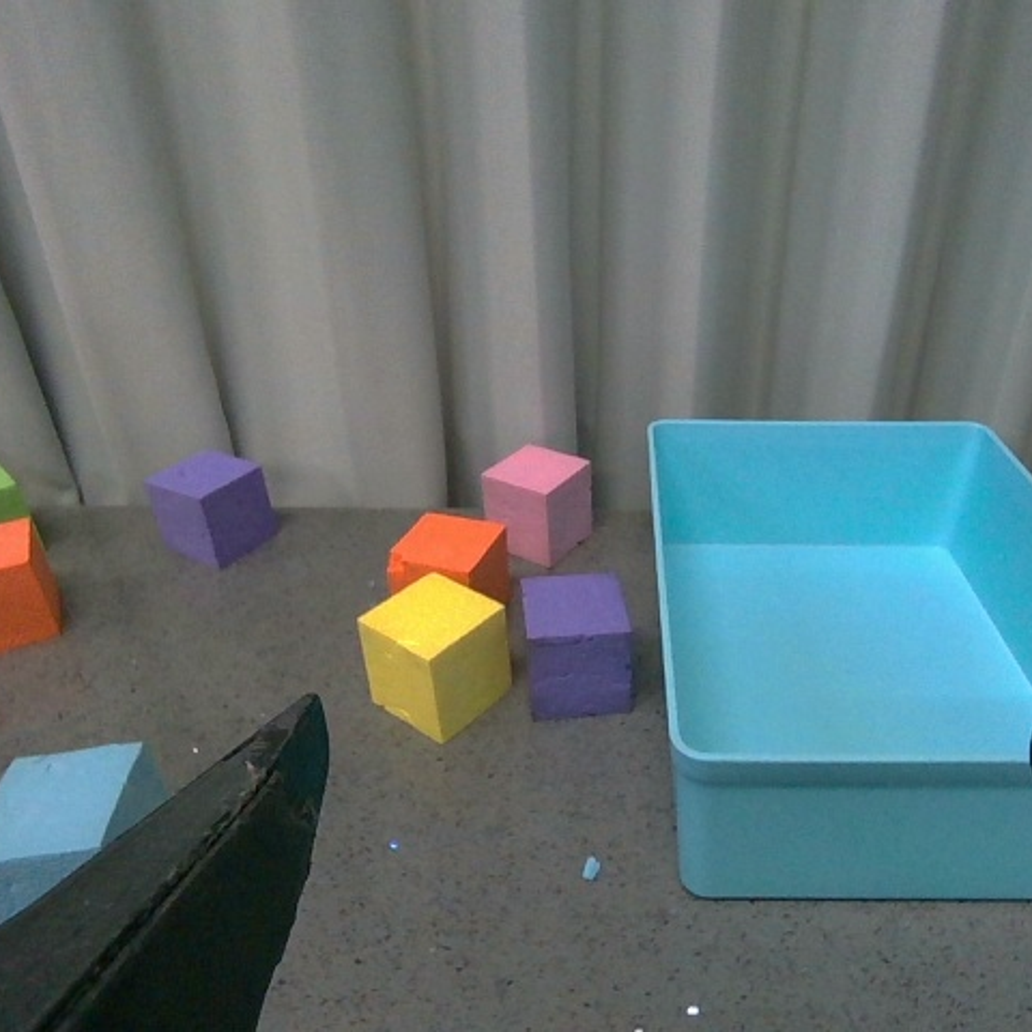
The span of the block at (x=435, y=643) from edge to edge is 93 millimetres.
